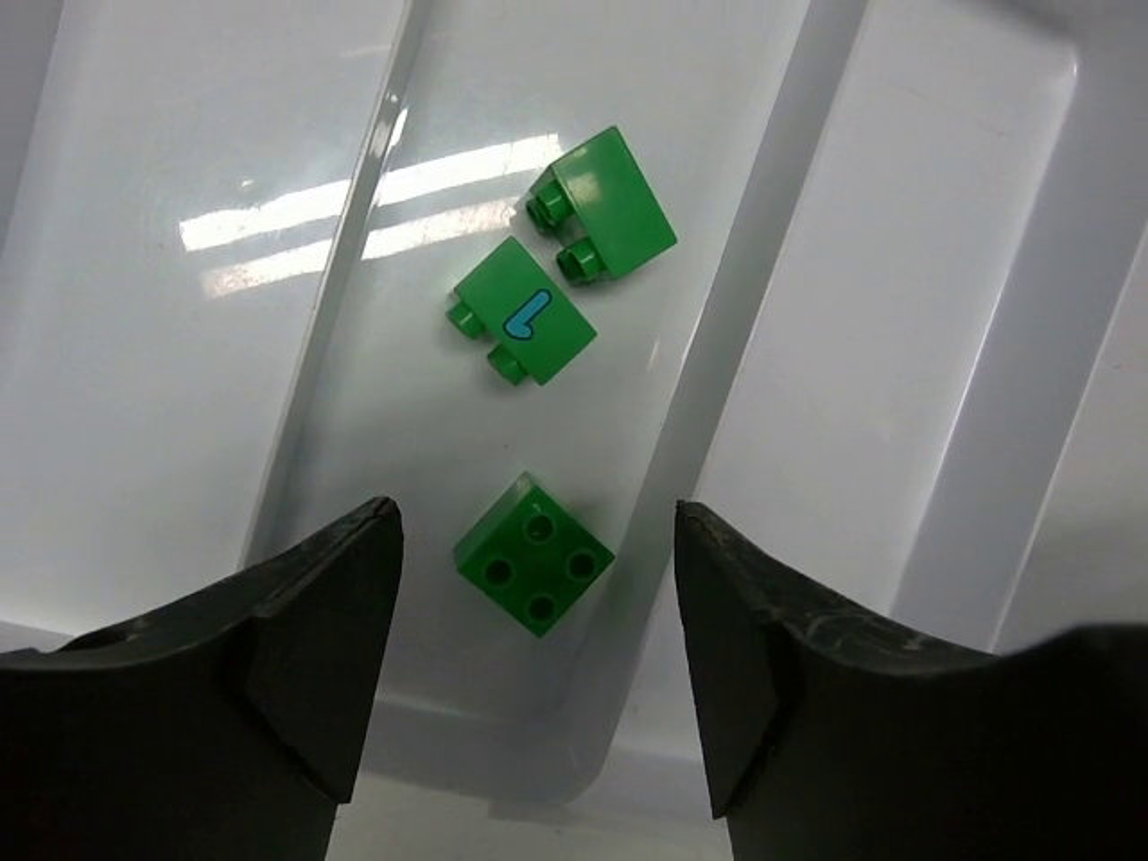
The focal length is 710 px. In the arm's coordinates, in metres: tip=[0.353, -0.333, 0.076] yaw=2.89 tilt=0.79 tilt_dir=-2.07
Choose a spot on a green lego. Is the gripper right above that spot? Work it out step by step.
Green lego: at (528, 555)
Spot straight below the gripper: (495, 471)
Error right in the image ≈ 0.005 m
Error up in the image ≈ -0.019 m
Image right, in the arm's axes = (cos(yaw), sin(yaw)) = (cos(2.89), sin(2.89)) = (-0.969, 0.249)
Image up, in the arm's axes = (-sin(yaw), cos(yaw)) = (-0.249, -0.969)
Move = error right × image right + error up × image up = 0.005 × (-0.969, 0.249) + (-0.019) × (-0.249, -0.969) = (0.000, 0.020) m
Goal = tip + move = (0.353, -0.333) + (0.000, 0.020) = (0.353, -0.313) m
Length of the move = √(0.000² + 0.020²) = 0.02000 m
Lined up (within 0.02 m)? 0.02000 ≥ 0.02, so no
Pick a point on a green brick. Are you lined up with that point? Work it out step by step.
Green brick: at (512, 304)
Spot straight below the gripper: (495, 471)
Error right in the image ≈ 0.000 m
Error up in the image ≈ 0.045 m
Image right, in the arm's axes = (cos(yaw), sin(yaw)) = (cos(2.89), sin(2.89)) = (-0.969, 0.249)
Image up, in the arm's axes = (-sin(yaw), cos(yaw)) = (-0.249, -0.969)
Move = error right × image right + error up × image up = 0.000 × (-0.969, 0.249) + 0.045 × (-0.249, -0.969) = (-0.011, -0.044) m
Goal = tip + move = (0.353, -0.333) + (-0.011, -0.044) = (0.342, -0.377) m
Length of the move = √((-0.011)² + (-0.044)²) = 0.045 m
Lined up (within 0.02 m)? 0.045 ≥ 0.02, so no
